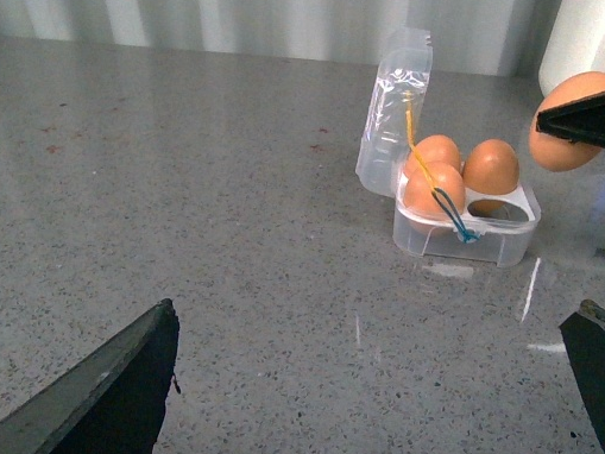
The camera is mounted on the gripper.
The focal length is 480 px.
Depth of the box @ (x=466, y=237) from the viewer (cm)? That's 30 cm.
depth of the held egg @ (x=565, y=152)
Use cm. It's about 24 cm away.
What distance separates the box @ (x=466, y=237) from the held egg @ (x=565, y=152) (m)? My estimate is 0.08 m.
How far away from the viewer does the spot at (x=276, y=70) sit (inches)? Depth: 28 in.
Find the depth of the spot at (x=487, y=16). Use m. 0.70 m or so.
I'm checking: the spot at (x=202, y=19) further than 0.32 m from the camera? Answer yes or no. yes
